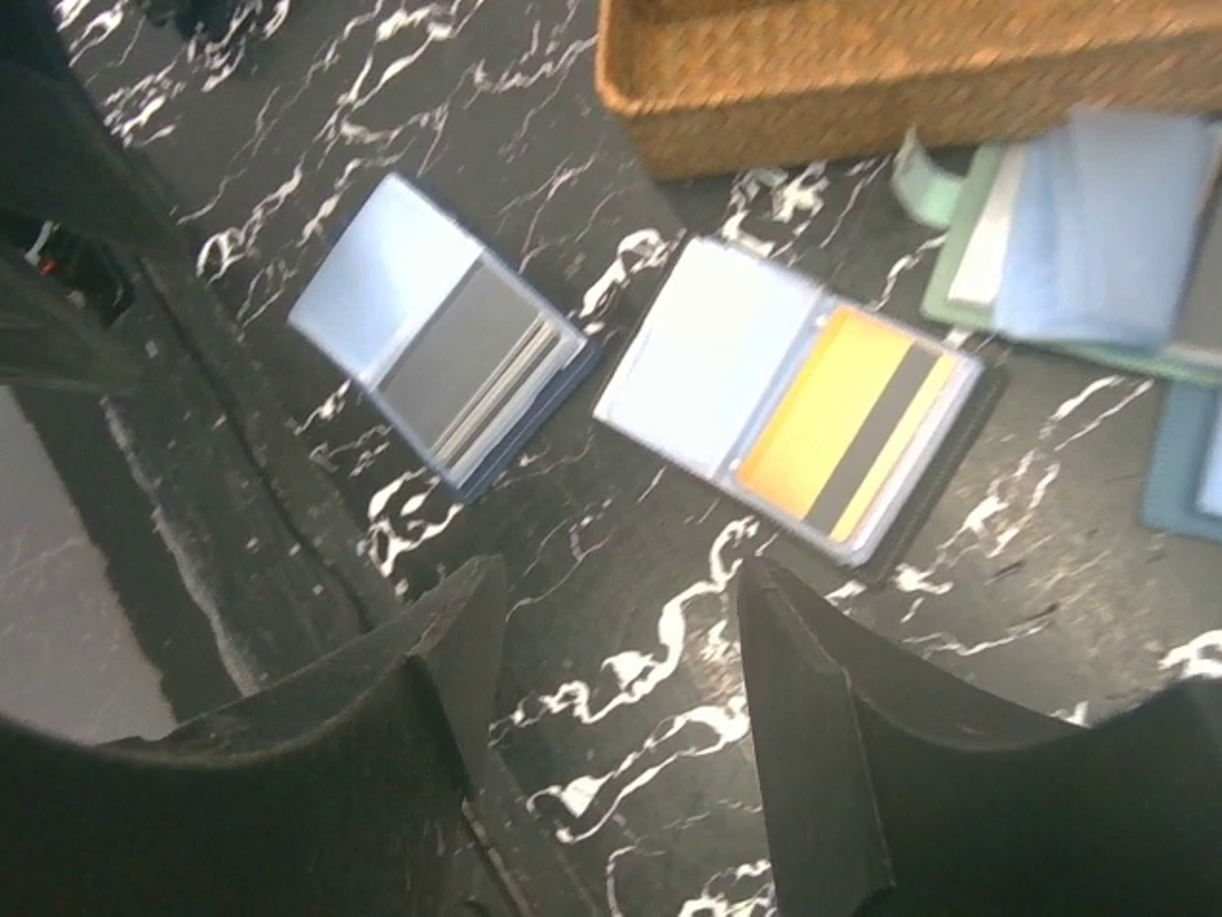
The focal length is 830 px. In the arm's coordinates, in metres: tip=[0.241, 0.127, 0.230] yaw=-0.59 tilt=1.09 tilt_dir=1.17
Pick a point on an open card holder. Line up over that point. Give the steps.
Open card holder: at (709, 354)
Going straight down, the gripper lands at: (795, 597)
Gap right in the picture ≈ -0.031 m
Gap up in the picture ≈ 0.108 m
Picture right, in the arm's axes = (cos(yaw), sin(yaw)) = (cos(-0.59), sin(-0.59)) = (0.831, -0.556)
Picture up, in the arm's axes = (-sin(yaw), cos(yaw)) = (0.556, 0.831)
Move = gap right × picture right + gap up × picture up = -0.031 × (0.831, -0.556) + 0.108 × (0.556, 0.831) = (0.034, 0.107) m
Target = tip + move = (0.241, 0.127) + (0.034, 0.107) = (0.275, 0.234) m
Length of the move = √(0.034² + 0.107²) = 0.112 m
Lined up already (within 0.02 m)? 0.112 ≥ 0.02, so no
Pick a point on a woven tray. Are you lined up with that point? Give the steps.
Woven tray: at (967, 67)
Going straight down, the gripper lands at: (795, 597)
Gap right in the picture ≈ 0.079 m
Gap up in the picture ≈ 0.185 m
Picture right, in the arm's axes = (cos(yaw), sin(yaw)) = (cos(-0.59), sin(-0.59)) = (0.831, -0.556)
Picture up, in the arm's axes = (-sin(yaw), cos(yaw)) = (0.556, 0.831)
Move = gap right × picture right + gap up × picture up = 0.079 × (0.831, -0.556) + 0.185 × (0.556, 0.831) = (0.169, 0.110) m
Target = tip + move = (0.241, 0.127) + (0.169, 0.110) = (0.410, 0.237) m
Length of the move = √(0.169² + 0.110²) = 0.202 m
Lined up (within 0.02 m)? 0.202 ≥ 0.02, so no
